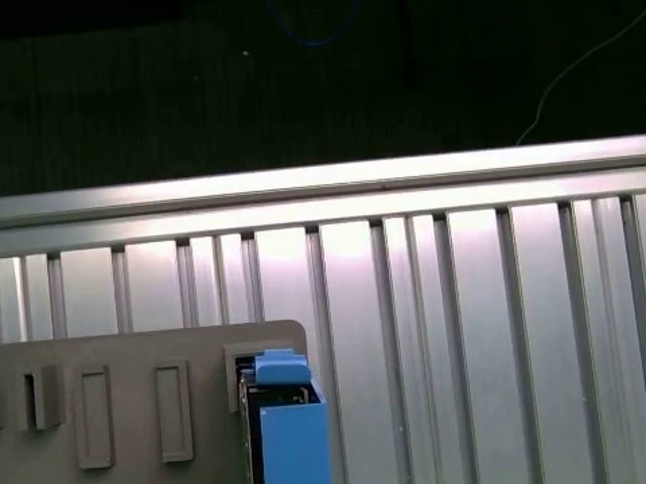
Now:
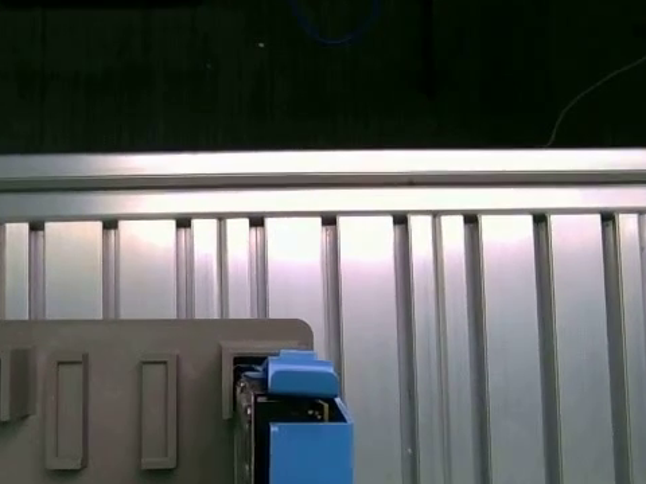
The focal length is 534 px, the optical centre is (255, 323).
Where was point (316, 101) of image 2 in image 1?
[303, 103]
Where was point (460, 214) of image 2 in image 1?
[430, 213]
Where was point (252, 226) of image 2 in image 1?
[243, 240]
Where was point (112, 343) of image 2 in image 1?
[128, 354]
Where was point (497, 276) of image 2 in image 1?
[467, 266]
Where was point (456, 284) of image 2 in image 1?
[431, 277]
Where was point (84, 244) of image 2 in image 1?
[96, 267]
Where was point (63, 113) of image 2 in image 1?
[60, 136]
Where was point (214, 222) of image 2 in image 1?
[209, 239]
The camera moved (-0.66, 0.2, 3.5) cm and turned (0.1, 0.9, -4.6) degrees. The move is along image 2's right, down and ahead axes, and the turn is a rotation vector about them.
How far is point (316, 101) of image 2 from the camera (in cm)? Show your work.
Match in image 1: (303, 103)
Lens distortion: small
Without the rotation = (303, 103) rotated by (-0.1, -0.9, 4.6) degrees = (312, 109)
Disparity in y = 109 - 101 = 8 px, too small to triangulate
Depth ≈ 111.1 cm
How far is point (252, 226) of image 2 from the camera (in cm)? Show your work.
Match in image 1: (243, 240)
Lens distortion: small
Without the rotation = (243, 240) rotated by (-0.1, -0.9, 4.6) degrees = (241, 240)
Disparity in y = 240 - 226 = 14 px
Pixels from centre = 240 - 323 = -83 px
Depth = (focal length × move down - pixels from centre × move ahead) / disparity = (534 × 0.2 - (-83) × 3.5) / 14 = (106.8 - (-290.5)) / 14 = 397.3 / 14 = 28.4 cm
